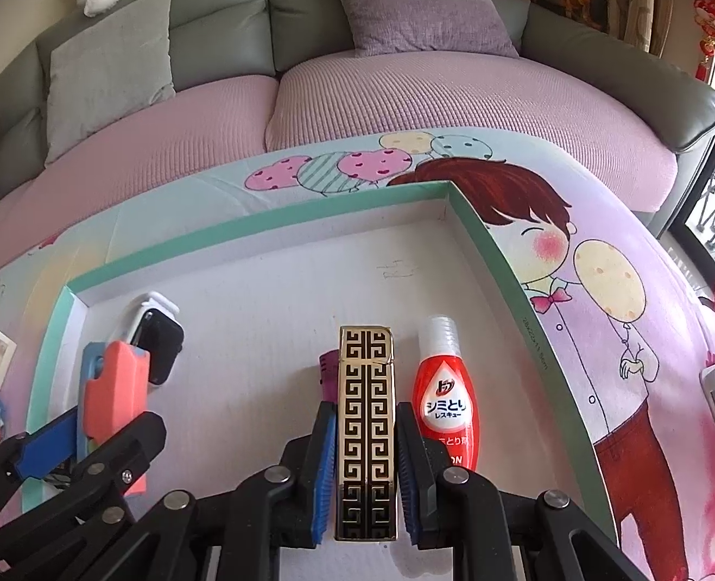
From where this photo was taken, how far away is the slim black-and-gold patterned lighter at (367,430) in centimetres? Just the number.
10.0
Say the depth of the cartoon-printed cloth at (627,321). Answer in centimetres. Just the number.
15.2
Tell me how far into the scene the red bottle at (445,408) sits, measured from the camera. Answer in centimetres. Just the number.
12.4
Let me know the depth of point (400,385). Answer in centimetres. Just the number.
15.0
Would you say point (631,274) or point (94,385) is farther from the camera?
point (631,274)
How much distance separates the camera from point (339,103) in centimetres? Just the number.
40.1
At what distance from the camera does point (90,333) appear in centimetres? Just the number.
18.8
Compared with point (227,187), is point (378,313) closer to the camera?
yes
